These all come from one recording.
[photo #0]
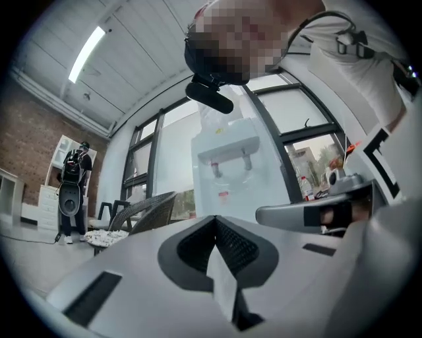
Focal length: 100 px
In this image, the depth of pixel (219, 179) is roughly 0.36 metres.
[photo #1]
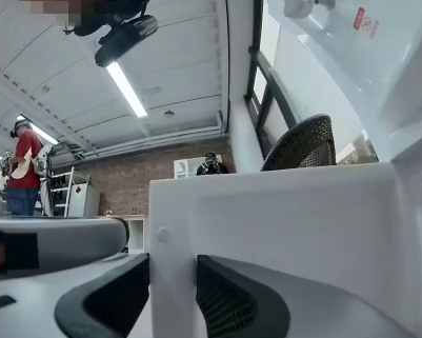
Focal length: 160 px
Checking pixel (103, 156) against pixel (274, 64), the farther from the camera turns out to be pixel (103, 156).
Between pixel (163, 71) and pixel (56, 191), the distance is 3.82 metres.
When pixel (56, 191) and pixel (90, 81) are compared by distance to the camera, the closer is pixel (90, 81).
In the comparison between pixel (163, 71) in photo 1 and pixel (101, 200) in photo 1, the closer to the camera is pixel (163, 71) in photo 1.
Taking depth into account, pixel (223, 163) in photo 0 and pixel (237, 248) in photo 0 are 0.32 metres apart.
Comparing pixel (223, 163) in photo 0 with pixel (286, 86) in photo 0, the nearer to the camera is pixel (223, 163) in photo 0.
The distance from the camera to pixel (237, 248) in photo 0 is 0.07 metres.
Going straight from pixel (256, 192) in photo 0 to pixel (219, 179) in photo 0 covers 0.14 metres.
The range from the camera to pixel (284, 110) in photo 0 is 0.97 metres.
